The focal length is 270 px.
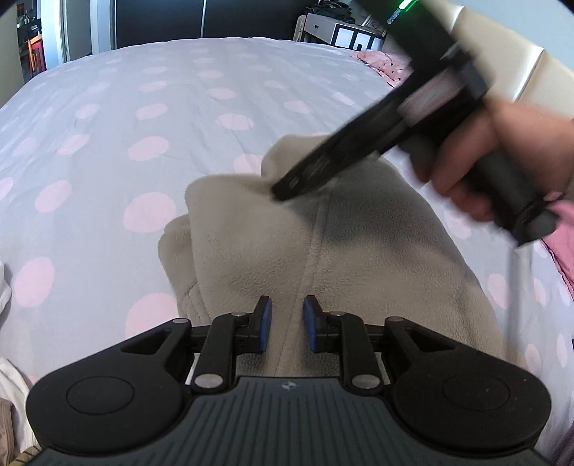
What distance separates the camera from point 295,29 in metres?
1.59

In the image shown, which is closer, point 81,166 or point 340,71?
point 81,166

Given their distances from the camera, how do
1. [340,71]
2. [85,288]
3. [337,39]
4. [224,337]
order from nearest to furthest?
[224,337], [85,288], [340,71], [337,39]

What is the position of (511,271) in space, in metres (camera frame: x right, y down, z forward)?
(0.422, 0.058, 0.381)

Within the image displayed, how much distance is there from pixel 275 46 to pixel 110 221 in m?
1.04

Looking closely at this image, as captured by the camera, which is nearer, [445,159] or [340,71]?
[445,159]

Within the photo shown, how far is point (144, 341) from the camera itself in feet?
0.25

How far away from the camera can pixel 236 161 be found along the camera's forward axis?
15.51 inches

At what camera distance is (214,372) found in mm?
63

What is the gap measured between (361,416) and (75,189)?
0.43 metres

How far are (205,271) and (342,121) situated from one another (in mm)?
514

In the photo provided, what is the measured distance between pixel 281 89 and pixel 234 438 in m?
0.71

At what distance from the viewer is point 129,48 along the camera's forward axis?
76.7 cm

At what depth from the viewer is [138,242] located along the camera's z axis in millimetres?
275

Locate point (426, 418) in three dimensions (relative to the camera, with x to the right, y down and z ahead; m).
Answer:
(0.030, 0.039, 0.044)

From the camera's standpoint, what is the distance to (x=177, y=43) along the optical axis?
2.681ft

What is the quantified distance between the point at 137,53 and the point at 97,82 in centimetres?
30.5

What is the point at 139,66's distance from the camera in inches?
24.16

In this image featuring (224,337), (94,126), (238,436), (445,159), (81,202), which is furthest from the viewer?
(94,126)

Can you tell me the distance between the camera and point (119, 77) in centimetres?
55.5

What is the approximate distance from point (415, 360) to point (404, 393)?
0.01 metres

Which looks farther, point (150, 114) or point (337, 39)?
point (337, 39)

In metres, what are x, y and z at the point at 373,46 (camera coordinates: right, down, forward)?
(0.516, -1.199, 1.279)
